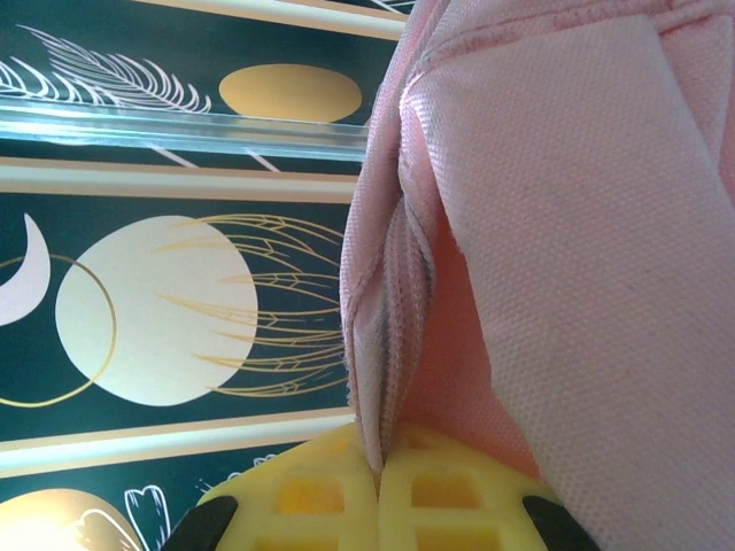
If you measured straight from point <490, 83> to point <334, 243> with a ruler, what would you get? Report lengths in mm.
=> 618 millimetres
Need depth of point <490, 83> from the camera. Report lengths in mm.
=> 74 millimetres
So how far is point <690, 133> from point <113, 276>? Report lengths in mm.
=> 655 millimetres
